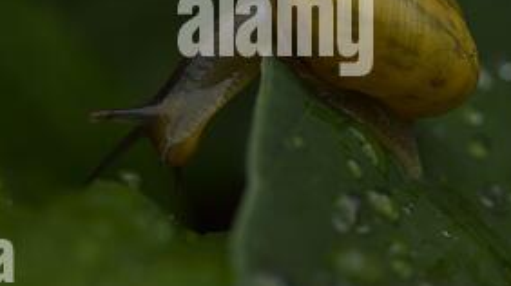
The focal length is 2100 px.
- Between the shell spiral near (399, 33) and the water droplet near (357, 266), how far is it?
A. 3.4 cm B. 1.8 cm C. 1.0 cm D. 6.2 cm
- A
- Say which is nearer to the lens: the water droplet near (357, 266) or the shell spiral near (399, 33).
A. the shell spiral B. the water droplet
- B
